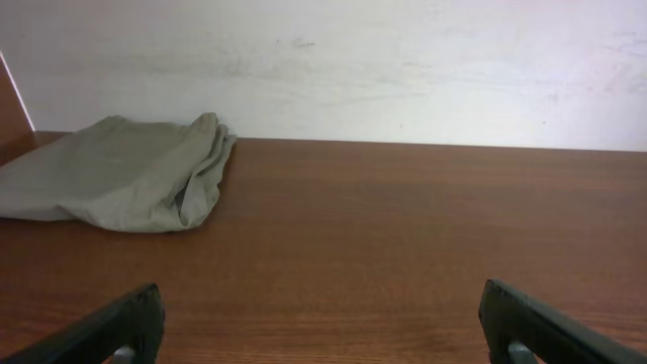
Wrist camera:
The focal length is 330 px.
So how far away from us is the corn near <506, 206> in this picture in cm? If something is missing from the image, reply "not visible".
not visible

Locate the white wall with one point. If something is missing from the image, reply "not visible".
<405, 70>

